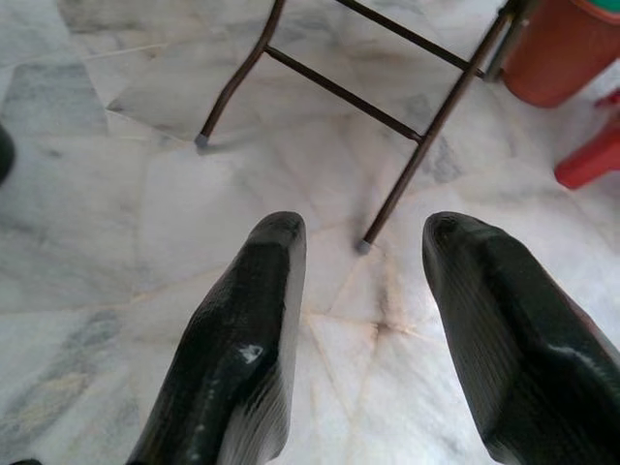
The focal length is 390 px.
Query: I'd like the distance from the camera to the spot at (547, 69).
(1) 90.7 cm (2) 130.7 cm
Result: 1
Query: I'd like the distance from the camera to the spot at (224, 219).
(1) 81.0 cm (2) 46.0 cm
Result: 1
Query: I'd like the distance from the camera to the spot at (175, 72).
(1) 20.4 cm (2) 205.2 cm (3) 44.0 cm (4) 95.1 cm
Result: 4
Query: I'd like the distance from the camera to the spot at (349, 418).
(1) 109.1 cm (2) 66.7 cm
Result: 2
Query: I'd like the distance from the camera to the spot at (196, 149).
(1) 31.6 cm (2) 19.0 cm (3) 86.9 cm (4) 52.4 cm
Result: 3
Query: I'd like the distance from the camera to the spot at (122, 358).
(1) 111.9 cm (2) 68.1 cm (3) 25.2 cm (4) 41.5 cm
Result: 2
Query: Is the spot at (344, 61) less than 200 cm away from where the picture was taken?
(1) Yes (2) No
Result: 1
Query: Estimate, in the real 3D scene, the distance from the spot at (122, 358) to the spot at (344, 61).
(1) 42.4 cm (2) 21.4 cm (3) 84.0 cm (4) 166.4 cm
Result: 3
